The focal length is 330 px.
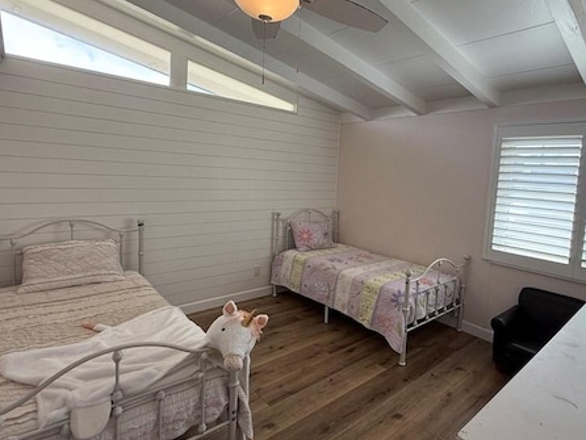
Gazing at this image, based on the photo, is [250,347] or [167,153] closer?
[250,347]

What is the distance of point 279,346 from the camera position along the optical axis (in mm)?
3037

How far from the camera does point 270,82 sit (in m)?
3.86

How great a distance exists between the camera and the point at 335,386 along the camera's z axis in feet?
8.06

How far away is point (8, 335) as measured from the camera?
203cm

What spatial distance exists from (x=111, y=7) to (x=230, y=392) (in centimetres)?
311

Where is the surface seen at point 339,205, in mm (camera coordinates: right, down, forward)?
(703, -219, 4642)

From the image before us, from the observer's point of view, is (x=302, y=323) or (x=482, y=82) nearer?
(x=482, y=82)

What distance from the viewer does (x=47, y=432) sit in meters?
1.40

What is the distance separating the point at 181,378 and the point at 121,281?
1.47 meters

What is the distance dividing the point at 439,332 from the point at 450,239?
95cm

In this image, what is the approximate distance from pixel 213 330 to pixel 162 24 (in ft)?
9.11

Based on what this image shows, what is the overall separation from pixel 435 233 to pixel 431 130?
1.12 meters

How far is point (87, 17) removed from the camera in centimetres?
285

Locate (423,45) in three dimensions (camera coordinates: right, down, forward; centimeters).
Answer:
(91, -121, 210)

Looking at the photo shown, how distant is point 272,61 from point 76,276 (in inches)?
96.7

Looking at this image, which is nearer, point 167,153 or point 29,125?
point 29,125

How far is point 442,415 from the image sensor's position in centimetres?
214

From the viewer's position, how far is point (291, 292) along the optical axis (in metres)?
4.33

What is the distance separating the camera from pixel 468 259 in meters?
3.13

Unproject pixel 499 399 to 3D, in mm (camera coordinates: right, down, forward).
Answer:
(633, 544, 956)

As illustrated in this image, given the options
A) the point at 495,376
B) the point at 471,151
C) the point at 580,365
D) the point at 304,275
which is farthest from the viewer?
the point at 304,275

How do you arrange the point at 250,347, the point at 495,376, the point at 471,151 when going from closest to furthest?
the point at 250,347 < the point at 495,376 < the point at 471,151
